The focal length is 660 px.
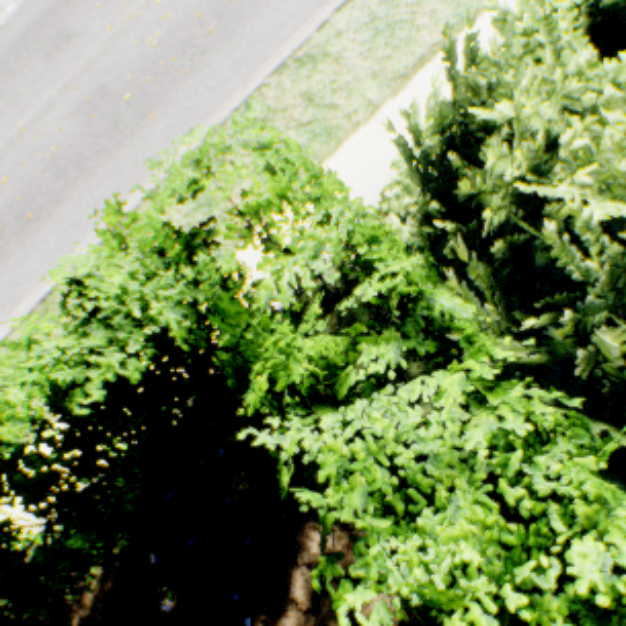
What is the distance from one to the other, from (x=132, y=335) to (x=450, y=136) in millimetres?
2493

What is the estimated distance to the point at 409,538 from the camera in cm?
260

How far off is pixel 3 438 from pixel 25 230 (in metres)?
6.27

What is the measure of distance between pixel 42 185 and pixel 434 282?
8067mm

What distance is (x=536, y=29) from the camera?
4.82 metres

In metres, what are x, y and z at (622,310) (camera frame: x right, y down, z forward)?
(1.63, 0.00, 3.32)

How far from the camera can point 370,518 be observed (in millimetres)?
2631

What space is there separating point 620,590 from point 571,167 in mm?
2457

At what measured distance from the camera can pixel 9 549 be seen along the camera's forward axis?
498 cm

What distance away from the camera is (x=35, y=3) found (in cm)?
1466

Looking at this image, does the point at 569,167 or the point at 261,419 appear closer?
the point at 569,167

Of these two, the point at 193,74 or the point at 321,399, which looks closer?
the point at 321,399

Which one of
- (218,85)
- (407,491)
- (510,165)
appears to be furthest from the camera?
(218,85)

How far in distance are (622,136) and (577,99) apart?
412mm

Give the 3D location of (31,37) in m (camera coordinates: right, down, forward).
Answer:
(-5.13, -4.98, 13.79)

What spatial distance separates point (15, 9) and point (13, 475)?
43.5 ft

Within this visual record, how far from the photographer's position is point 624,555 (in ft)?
6.69

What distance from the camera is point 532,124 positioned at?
379 cm

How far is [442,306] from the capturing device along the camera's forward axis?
137 inches

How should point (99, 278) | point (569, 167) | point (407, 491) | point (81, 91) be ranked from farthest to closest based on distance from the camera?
point (81, 91) → point (99, 278) → point (569, 167) → point (407, 491)

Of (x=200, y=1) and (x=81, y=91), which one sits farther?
(x=81, y=91)

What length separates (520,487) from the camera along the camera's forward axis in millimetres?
2425

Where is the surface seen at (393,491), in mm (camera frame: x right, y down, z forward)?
(343, 759, 2664)
